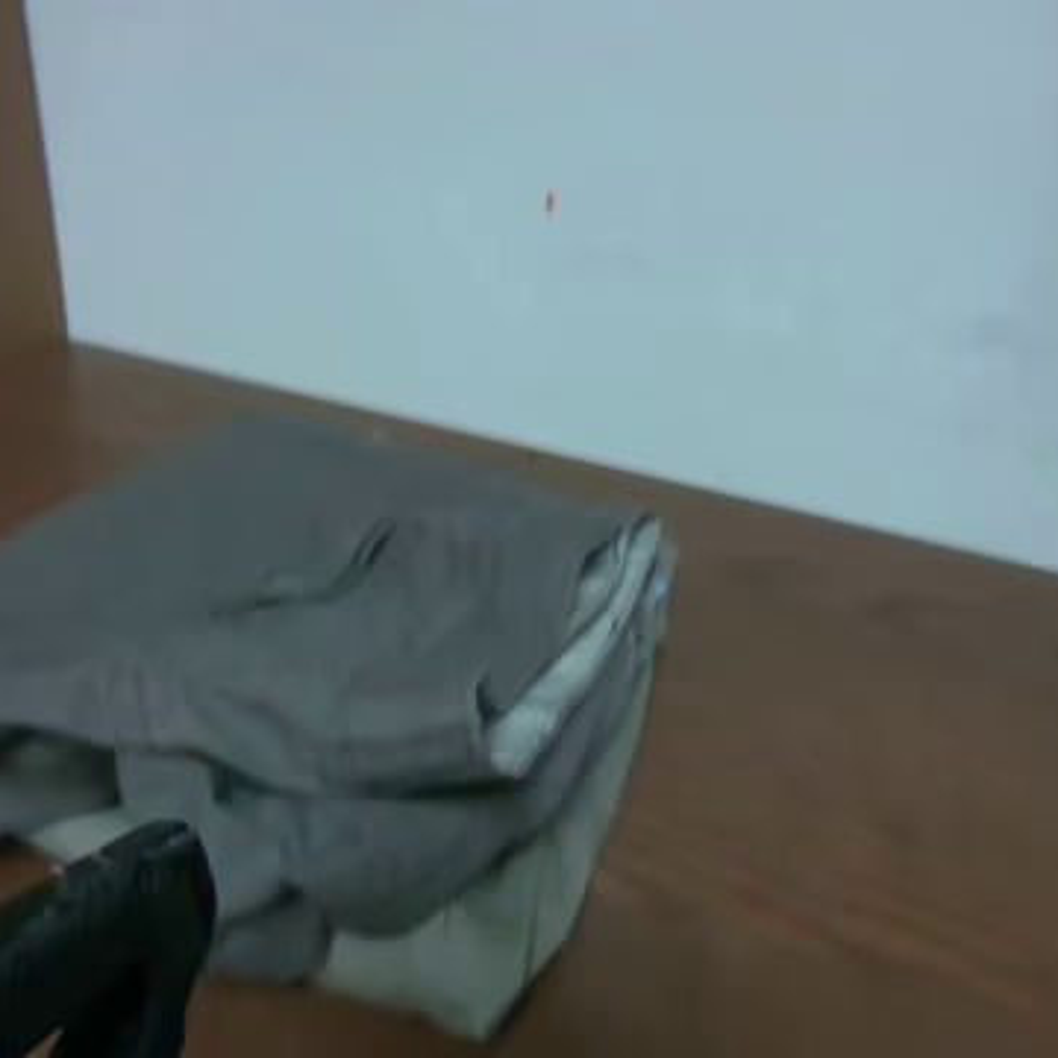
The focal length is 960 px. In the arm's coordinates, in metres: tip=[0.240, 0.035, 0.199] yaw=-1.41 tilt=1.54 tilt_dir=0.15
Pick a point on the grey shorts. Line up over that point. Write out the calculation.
Grey shorts: at (274, 662)
Spot straight below the gripper: below the image
Gap right in the image ≈ -0.099 m
Gap up in the image ≈ 0.173 m
Image right, in the arm's axes = (cos(yaw), sin(yaw)) = (cos(-1.41), sin(-1.41)) = (0.160, -0.987)
Image up, in the arm's axes = (-sin(yaw), cos(yaw)) = (0.987, 0.160)
Move = gap right * image right + gap up * image up = -0.099 * (0.160, -0.987) + 0.173 * (0.987, 0.160) = (0.155, 0.125) m
Goal = tip + move = (0.240, 0.035) + (0.155, 0.125) = (0.395, 0.160) m
Distance to move = sqrt(0.155^2 + 0.125^2) = 0.199 m
Lined up before the move (within 0.02 m)? 0.199 >= 0.02, so no
